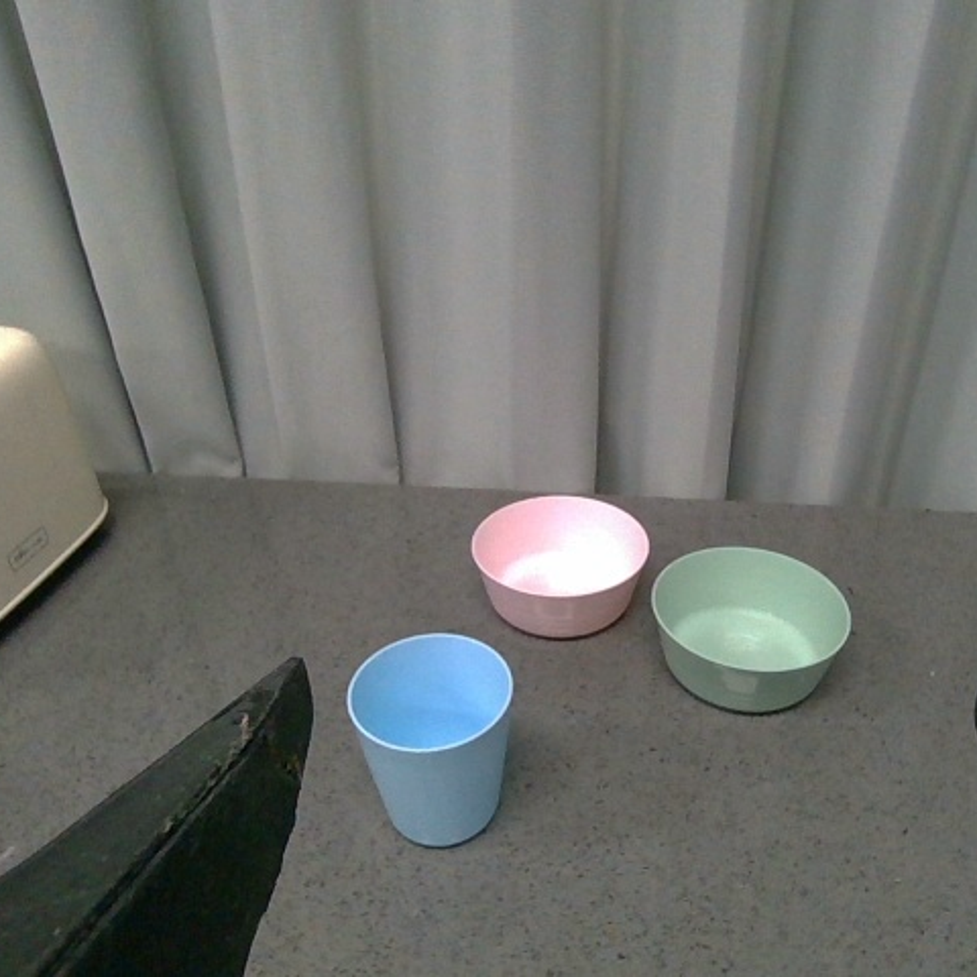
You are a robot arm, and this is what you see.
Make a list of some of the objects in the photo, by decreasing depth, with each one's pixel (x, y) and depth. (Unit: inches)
1. pink bowl: [560, 564]; 23.6 in
2. green bowl: [743, 629]; 21.1 in
3. blue plastic cup: [430, 713]; 16.8 in

